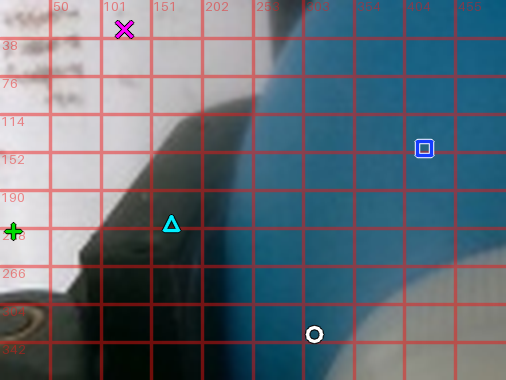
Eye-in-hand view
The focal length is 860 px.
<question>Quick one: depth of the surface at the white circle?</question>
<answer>Approximately 7.6 cm.</answer>
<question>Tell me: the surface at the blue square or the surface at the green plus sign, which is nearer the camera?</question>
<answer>The surface at the blue square is closer to the camera.</answer>
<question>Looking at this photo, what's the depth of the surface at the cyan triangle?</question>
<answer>Approximately 8.3 cm.</answer>
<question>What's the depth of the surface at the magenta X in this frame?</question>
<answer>Its depth is about 37.1 cm.</answer>
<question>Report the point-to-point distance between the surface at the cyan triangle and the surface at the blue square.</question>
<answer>Roughly 2.6 cm in a straight line.</answer>
